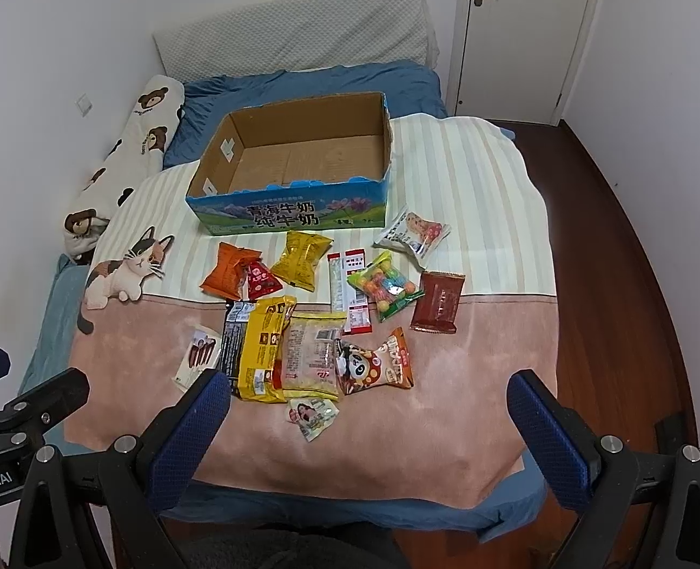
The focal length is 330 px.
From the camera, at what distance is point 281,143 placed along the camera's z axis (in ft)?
2.289

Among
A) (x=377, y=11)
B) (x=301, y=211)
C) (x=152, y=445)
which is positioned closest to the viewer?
(x=152, y=445)

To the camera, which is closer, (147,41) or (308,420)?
(308,420)

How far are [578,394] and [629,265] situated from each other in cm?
85.6

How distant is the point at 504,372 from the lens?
434 millimetres

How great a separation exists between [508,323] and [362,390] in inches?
9.34

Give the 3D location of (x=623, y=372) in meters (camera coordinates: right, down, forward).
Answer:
(1.267, 0.428, 1.111)

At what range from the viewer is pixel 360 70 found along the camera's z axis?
52.91 inches

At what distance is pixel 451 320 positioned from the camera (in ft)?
1.505

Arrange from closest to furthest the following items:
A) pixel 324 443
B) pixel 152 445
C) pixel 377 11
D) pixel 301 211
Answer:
pixel 152 445
pixel 324 443
pixel 301 211
pixel 377 11

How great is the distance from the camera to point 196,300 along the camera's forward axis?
1.773ft

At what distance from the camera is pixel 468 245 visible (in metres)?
0.506

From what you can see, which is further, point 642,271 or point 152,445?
point 642,271

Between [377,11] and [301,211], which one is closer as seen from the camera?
[301,211]

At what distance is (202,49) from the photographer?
136.1cm

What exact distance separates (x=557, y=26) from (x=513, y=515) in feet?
7.062

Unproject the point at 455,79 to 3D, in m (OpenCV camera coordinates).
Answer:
(0.570, -1.135, 1.512)

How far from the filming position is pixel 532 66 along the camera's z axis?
135.3 cm

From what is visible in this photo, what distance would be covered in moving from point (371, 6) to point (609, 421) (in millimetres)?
2206

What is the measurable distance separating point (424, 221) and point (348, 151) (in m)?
0.262

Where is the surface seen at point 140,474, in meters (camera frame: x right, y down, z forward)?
(-0.057, 0.052, 0.066)

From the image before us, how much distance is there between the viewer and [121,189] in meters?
1.026

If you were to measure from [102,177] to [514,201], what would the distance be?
1.438 metres
